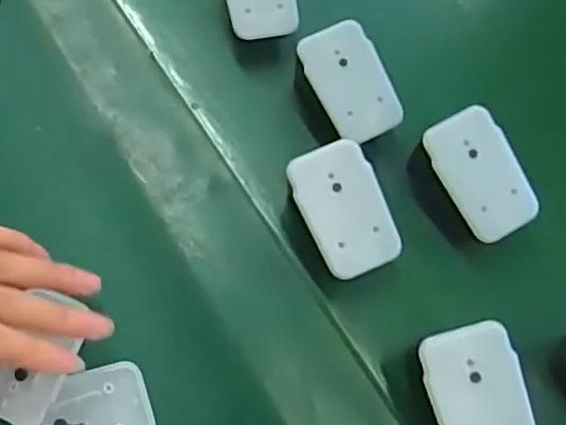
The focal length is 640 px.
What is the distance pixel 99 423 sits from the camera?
1.048 feet

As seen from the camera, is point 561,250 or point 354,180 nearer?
point 354,180

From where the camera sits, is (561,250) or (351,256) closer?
(351,256)

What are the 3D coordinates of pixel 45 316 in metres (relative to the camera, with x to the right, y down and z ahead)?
(-0.116, 0.051, 0.298)

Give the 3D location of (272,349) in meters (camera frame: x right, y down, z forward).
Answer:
(-0.007, 0.074, 0.357)

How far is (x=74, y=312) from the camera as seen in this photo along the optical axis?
0.307 m

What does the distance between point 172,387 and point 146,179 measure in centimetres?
11.9

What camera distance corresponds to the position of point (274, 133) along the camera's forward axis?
0.450m

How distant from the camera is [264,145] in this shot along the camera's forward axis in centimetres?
46.5

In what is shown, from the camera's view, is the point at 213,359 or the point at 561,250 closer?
the point at 213,359

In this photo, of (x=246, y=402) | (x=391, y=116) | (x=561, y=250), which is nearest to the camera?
(x=246, y=402)

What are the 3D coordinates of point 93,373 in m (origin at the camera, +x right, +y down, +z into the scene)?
(-0.100, 0.085, 0.327)

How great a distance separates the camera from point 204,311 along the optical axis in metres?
0.360

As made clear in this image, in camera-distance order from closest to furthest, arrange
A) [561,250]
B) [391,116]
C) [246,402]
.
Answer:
1. [246,402]
2. [391,116]
3. [561,250]

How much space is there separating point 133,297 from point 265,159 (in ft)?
0.520

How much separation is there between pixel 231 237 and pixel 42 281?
0.109 meters

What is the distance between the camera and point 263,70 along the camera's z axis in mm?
419

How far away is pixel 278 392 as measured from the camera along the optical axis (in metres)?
0.351

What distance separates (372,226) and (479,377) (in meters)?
0.087

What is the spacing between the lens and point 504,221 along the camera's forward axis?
37.1 centimetres

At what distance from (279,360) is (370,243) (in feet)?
0.262

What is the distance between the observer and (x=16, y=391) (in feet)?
1.030

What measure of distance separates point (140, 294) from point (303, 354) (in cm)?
9.6
